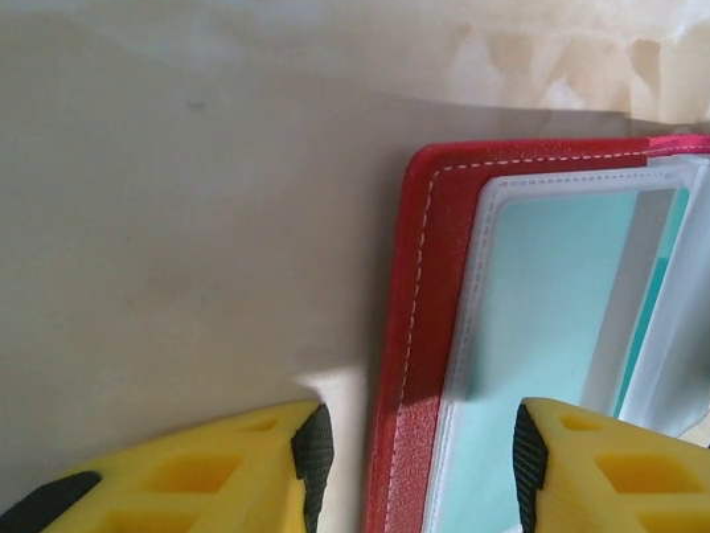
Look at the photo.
Which side of the fingers is the wallet on, and how far over in cm? Answer in a sentence.

Laterally, the wallet lies away from the gripper tips by 3.6 centimeters to the right.

depth of the wallet
In cm, please. Answer in a sentence.

As far as I can tell, the wallet is 10.6 centimeters from the camera.

For alignment with the red cover at 447,176, what lateral step should the arm take in cm? Answer in a sentence.

Measured left/right from the fingertips, the red cover at 447,176 sits 0.4 centimeters to the right.

